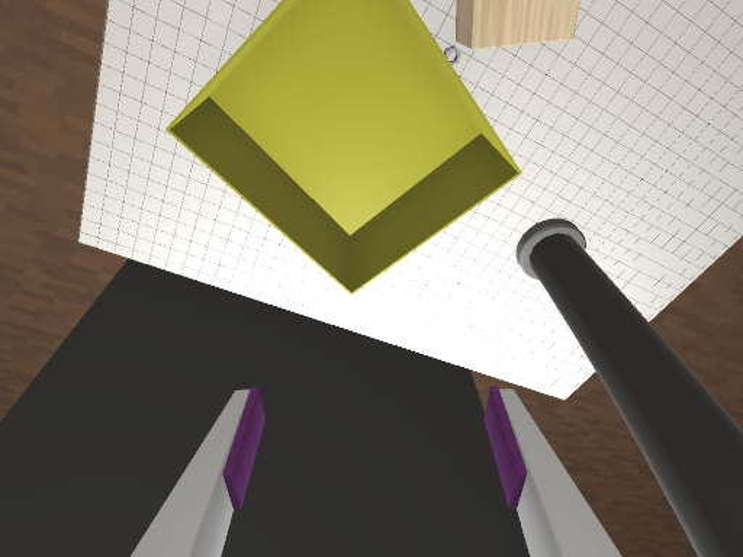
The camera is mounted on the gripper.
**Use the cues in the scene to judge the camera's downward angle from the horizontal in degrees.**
55

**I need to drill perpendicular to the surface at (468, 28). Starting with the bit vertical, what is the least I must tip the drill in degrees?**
88

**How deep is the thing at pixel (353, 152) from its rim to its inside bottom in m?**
0.128

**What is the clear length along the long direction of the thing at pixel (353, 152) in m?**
0.229

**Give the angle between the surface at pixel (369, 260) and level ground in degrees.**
90

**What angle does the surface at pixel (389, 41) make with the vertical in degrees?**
90

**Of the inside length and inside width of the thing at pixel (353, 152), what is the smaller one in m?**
0.205

